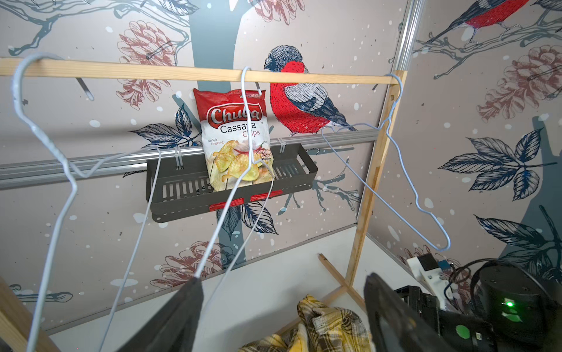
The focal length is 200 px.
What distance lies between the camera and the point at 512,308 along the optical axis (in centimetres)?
23.1

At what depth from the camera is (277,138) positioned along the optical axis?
1.942ft

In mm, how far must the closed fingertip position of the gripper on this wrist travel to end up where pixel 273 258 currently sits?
698

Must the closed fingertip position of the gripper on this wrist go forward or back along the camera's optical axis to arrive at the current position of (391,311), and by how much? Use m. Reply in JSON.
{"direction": "back", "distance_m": 0.025}

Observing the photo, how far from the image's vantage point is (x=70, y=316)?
0.546m

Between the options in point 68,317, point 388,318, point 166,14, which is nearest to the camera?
point 388,318

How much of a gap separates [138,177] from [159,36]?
31.7 cm

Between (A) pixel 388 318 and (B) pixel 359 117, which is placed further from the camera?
(B) pixel 359 117

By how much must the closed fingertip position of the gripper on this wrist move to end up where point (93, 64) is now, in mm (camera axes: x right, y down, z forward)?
(-158, -135, 71)

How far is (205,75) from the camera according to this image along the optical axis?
0.686 ft

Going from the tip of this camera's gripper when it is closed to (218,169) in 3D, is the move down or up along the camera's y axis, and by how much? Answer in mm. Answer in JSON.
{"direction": "up", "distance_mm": 56}

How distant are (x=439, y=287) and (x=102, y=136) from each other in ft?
2.380

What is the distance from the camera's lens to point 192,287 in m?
0.088

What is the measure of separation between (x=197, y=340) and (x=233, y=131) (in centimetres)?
50.7

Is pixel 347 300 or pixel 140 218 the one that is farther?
pixel 347 300

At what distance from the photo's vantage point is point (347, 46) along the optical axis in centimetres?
61.0

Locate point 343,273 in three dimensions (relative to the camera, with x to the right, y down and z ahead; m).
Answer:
(0.227, 0.336, 0.699)

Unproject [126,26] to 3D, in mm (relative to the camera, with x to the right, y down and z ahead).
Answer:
(-308, -272, 394)

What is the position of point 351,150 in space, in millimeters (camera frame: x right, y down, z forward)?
(298, -85, 813)

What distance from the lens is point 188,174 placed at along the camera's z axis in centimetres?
50.5

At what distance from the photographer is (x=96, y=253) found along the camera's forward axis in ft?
1.734

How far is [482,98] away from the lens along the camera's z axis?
20.59 inches

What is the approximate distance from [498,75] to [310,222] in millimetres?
701

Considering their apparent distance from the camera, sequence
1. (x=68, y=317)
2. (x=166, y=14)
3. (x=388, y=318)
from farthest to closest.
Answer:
1. (x=68, y=317)
2. (x=166, y=14)
3. (x=388, y=318)

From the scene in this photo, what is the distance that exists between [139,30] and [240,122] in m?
0.260

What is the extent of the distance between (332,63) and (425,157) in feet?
1.413

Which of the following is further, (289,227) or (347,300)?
(289,227)
